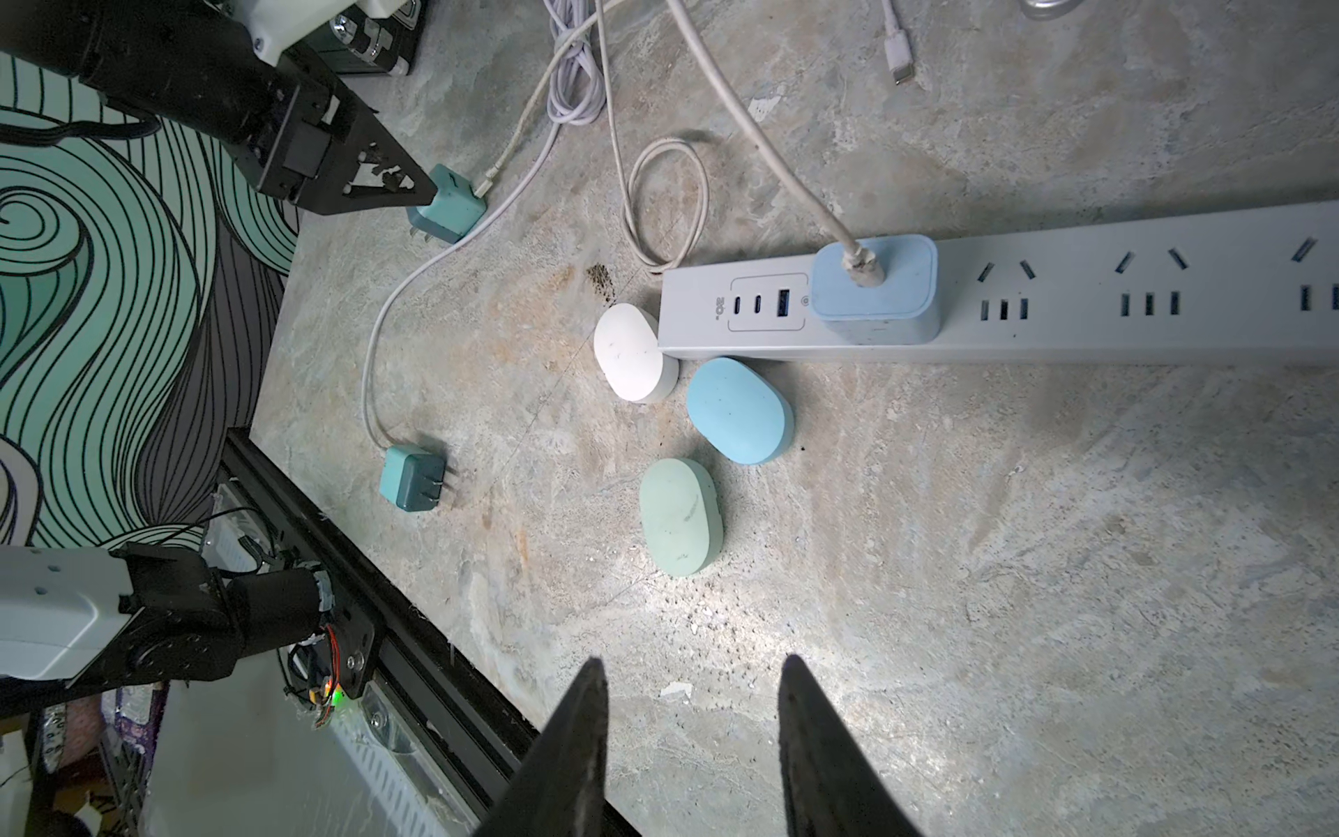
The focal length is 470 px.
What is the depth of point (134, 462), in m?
0.54
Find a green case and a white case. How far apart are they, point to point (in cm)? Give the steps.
Green case: at (682, 517), depth ≈ 24.7 cm
White case: at (633, 351), depth ≈ 27.0 cm
Offset in the image plane ≈ 8.8 cm
Depth offset = 27.0 − 24.7 = 2.3 cm
Total distance = √(offset in the image plane² + depth offset²) = √(8.8² + 2.3²) = 9.1 cm
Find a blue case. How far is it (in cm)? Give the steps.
Position in the image: (740, 410)
Edges: (696, 371), (782, 452)
Span in the image = √((782 − 696)² + (452 − 371)²) = 118 px
Real span ≈ 6.0 cm
Depth = focal length × real span ÷ span in the image = 470 × 6.0 ÷ 118 = 23.9 cm
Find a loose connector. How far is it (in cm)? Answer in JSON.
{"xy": [900, 61], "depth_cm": 23.7}
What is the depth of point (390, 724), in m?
0.39
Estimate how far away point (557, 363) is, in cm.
33.6
